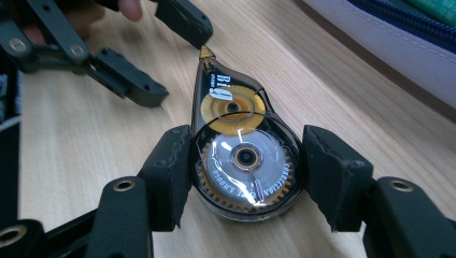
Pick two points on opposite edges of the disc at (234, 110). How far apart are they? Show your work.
Real size: about 2.6 cm
Opposite edges: (205, 122), (261, 100)
Apparent size = sqrt((261 - 205)^2 + (122 - 100)^2) = 60 px
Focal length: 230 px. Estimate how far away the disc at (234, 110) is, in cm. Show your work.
Distance = focal length * real size / apparent size = 230 * 2.6 / 60 = 10.0 cm
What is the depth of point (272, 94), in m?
0.140
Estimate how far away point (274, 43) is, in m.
0.162
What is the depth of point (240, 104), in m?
0.098
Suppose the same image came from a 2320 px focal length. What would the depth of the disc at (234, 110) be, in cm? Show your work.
Distance = focal length * real size / apparent size = 2320 * 2.6 / 60 = 100.5 cm
